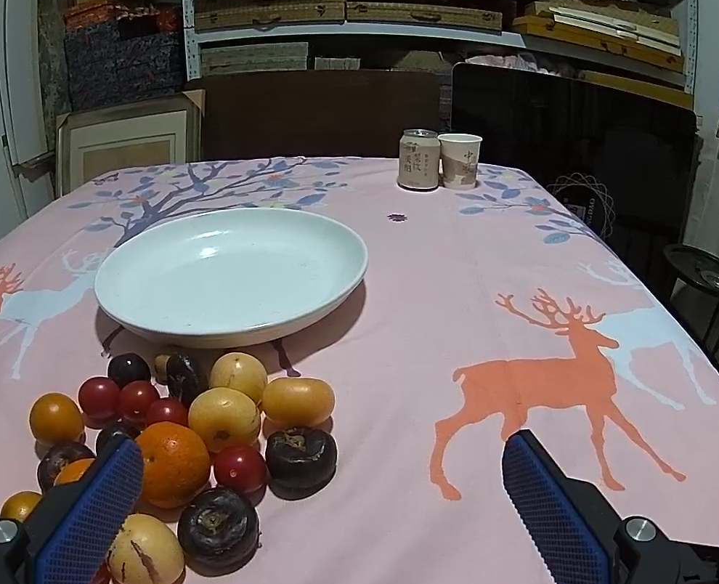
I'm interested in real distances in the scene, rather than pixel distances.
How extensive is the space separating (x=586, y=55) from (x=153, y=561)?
5.746 feet

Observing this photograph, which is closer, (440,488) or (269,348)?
(440,488)

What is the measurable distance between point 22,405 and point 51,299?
0.540 feet

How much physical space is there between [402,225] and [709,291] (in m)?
1.191

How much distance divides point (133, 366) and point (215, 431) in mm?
97

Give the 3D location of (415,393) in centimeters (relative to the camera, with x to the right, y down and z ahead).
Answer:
(4.0, 7.0, 30.4)

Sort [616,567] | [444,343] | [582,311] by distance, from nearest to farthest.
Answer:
[616,567] → [444,343] → [582,311]

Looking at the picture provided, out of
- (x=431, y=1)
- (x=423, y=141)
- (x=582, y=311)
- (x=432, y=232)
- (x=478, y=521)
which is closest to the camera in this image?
(x=478, y=521)

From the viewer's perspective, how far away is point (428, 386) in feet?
1.021

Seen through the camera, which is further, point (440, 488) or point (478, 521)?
point (440, 488)

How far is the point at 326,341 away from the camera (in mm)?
356

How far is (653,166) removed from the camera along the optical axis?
1.362m

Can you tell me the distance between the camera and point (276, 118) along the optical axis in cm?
145.9

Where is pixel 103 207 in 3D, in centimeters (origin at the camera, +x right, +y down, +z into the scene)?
(-40.2, -13.9, 61.7)

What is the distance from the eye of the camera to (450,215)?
602 millimetres

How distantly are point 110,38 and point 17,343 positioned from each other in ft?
5.426

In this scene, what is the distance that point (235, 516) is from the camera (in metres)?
0.193

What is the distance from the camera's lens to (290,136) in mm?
1482

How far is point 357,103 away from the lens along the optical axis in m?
1.436

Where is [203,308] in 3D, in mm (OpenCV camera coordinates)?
(-136, 14, 374)

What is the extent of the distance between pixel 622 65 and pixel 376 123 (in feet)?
3.167

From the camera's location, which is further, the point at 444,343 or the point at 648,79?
the point at 648,79

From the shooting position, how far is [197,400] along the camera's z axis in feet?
0.794
